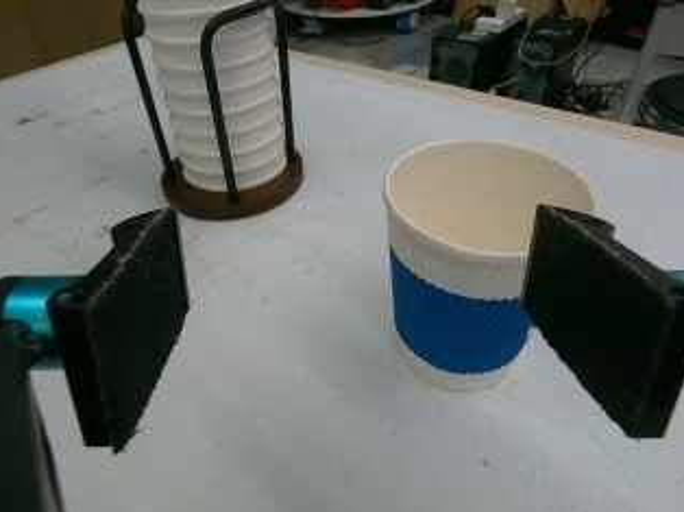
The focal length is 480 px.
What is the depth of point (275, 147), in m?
0.33
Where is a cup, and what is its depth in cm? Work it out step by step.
Pixel: (467, 188)
Endpoints: (403, 359), (514, 147)
Size in the image = sqrt((514 - 403)**2 + (359 - 147)**2) = 239 px
Physical size ~ 10.6 cm
Depth = focal length * physical size / size in the image = 480 * 10.6 / 239 = 21.3 cm
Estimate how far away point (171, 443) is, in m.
0.20
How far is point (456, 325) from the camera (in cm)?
18.1
